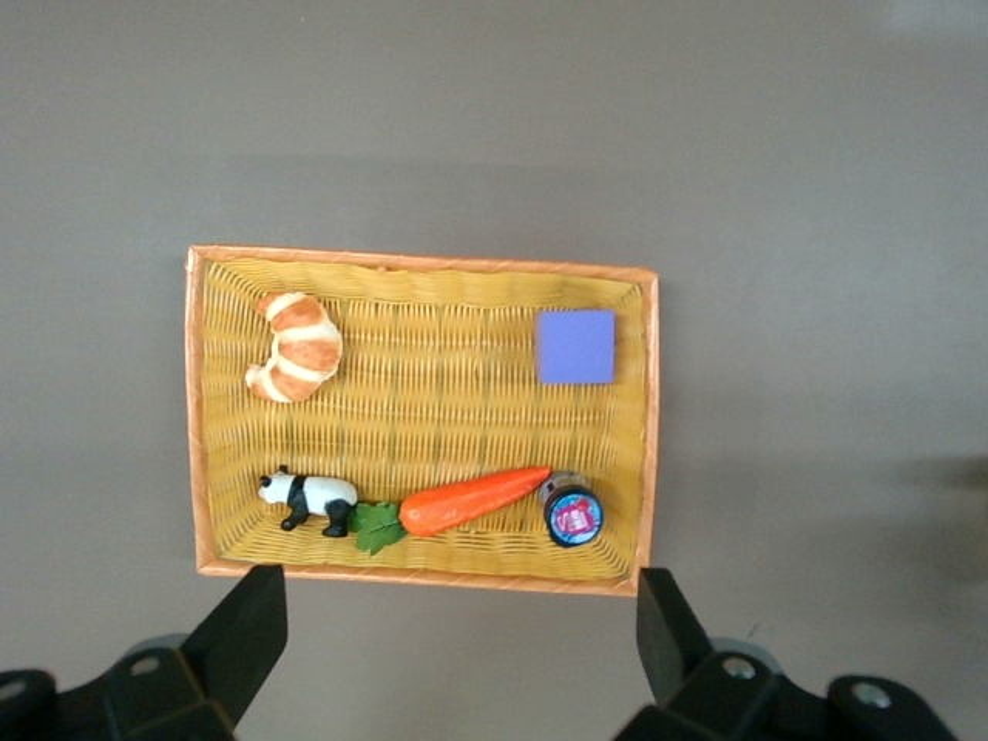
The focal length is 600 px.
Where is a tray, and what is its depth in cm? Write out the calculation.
Location: (199, 402)
Endpoints: (189, 408), (658, 432)
Span in the image = √((658 - 189)² + (432 - 408)²) = 470 px
Real span ≈ 39.8 cm
Depth = focal length · real span / span in the image = 600 · 39.8 / 470 = 50.8 cm
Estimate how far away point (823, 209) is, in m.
0.56
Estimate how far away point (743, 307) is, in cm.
56.7
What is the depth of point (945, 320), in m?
0.57
